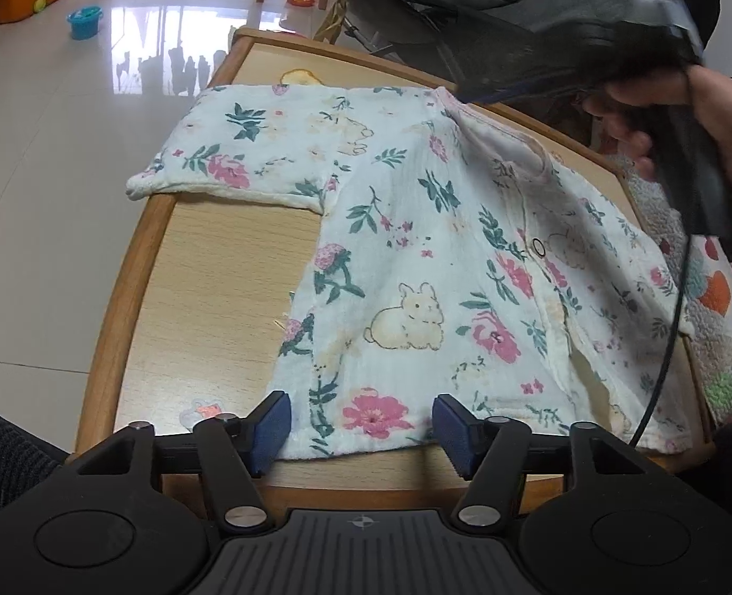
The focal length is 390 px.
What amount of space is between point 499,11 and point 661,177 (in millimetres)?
1051

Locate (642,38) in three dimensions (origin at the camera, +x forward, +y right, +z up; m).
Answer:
(0.129, 0.138, 0.131)

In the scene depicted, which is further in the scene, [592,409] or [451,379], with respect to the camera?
[592,409]

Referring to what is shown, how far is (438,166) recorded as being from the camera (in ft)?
0.853

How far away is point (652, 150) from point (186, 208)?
0.271 m

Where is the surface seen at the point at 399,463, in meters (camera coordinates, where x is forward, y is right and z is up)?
(0.169, 0.015, -0.076)

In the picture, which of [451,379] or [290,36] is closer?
[451,379]

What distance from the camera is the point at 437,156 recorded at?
26.4 cm

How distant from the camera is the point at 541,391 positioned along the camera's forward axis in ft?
0.697

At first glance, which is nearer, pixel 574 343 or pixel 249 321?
pixel 249 321

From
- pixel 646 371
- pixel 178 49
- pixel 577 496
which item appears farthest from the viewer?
pixel 178 49

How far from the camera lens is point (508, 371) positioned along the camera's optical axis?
0.692 ft

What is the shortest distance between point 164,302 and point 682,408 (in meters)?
0.412

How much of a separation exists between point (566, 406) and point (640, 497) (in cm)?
17.4

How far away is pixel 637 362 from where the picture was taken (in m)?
0.261

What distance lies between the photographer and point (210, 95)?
0.788ft

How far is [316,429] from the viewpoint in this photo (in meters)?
0.161

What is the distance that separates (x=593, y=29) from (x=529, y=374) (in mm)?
199

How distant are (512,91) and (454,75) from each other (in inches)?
20.97

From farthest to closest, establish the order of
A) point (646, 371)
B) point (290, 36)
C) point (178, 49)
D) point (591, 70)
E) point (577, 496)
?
point (178, 49)
point (290, 36)
point (646, 371)
point (591, 70)
point (577, 496)

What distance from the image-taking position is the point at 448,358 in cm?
19.9

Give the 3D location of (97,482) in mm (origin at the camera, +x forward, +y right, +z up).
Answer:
(59, -54, -36)

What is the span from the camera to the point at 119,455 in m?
0.075
